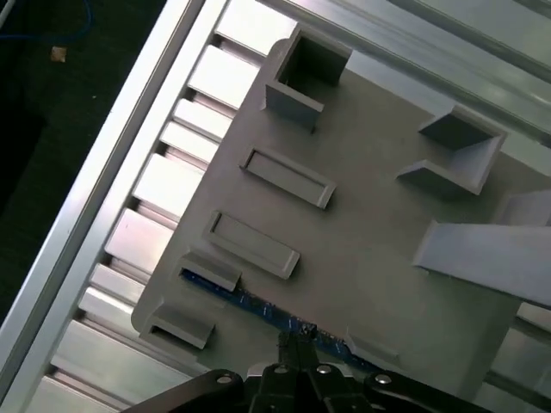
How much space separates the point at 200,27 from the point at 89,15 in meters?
1.073

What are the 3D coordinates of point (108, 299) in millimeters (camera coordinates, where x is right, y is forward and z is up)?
(-106, 217, -57)

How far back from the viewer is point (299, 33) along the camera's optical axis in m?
0.178

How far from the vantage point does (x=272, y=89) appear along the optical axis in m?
0.179

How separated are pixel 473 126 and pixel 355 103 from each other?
0.069m

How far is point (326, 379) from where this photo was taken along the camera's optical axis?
0.109 m

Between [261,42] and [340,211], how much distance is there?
121mm

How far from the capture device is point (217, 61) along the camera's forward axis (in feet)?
0.724

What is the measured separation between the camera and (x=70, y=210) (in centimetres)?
21.6

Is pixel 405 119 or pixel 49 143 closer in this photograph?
pixel 405 119

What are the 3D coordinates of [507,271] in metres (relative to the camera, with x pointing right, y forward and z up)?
(0.095, 0.137, -0.024)

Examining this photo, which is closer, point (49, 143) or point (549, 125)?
point (549, 125)

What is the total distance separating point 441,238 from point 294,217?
88mm

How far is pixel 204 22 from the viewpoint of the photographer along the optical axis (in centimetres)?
22.2

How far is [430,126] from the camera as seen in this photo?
0.669 ft

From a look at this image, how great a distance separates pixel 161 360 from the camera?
0.216m

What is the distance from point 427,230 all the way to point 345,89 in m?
0.103

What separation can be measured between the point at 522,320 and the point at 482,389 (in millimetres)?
52

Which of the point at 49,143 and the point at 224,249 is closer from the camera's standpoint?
the point at 224,249

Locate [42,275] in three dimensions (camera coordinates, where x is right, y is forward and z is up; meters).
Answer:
(-0.147, 0.215, -0.041)

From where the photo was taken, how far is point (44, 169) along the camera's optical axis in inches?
39.97
